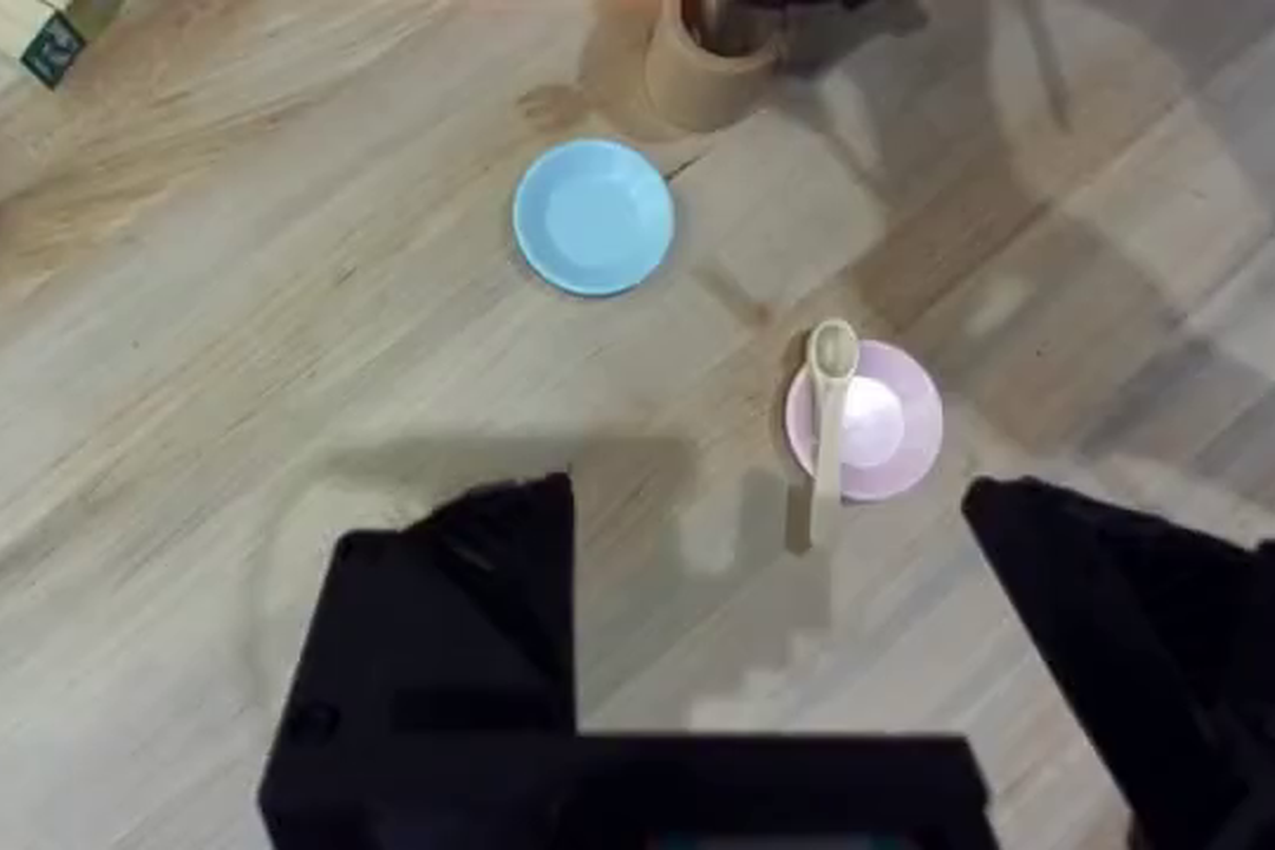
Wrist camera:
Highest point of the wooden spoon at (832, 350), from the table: 1.7 cm.
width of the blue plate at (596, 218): 7.8 cm.
